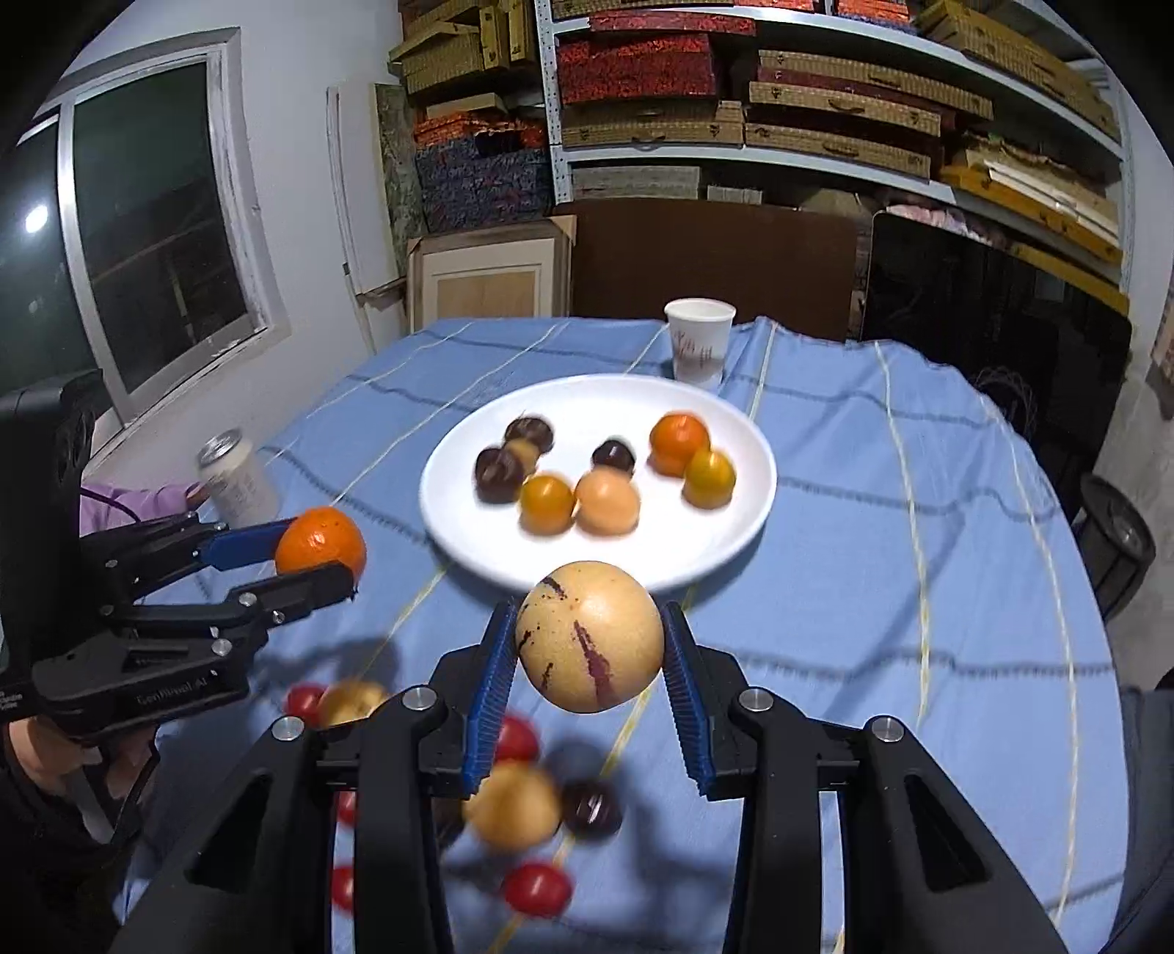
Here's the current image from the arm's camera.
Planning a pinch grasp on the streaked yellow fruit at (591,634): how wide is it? Maybe 3.7 cm.
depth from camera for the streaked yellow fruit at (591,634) Its depth is about 10.2 cm.
